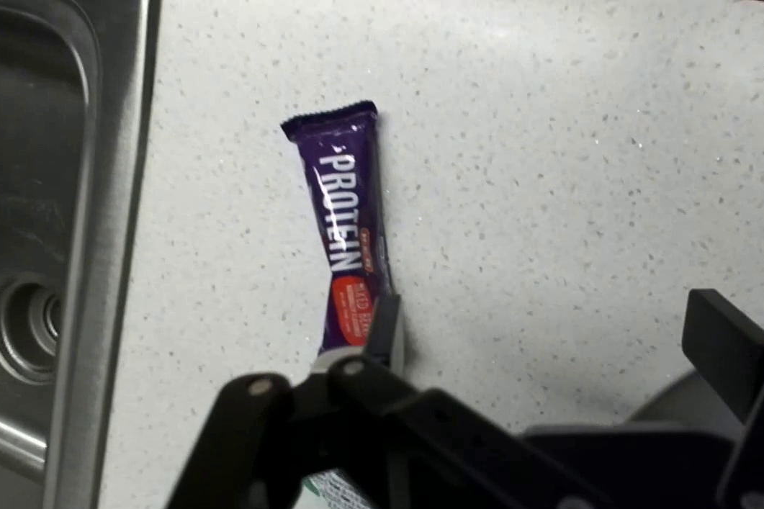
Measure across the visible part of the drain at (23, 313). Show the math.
True size ≈ 10.5 cm
Edge pixels: (16, 377), (28, 278)
Size in the image = √((28 - 16)² + (377 - 278)²) = 100 px
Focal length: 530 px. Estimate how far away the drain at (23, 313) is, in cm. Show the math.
Distance = focal length · true size / size in the image = 530 · 10.5 / 100 = 55.6 cm
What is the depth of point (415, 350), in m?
0.284
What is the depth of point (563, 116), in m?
0.250
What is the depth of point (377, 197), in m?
0.270
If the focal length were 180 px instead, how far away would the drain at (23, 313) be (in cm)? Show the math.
Distance = focal length · true size / size in the image = 180 · 10.5 / 100 = 18.9 cm
